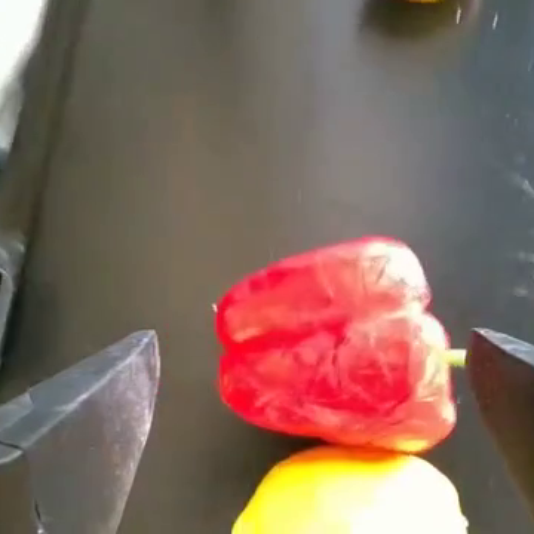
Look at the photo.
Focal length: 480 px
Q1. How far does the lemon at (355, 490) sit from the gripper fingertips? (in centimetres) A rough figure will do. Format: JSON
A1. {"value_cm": 6}

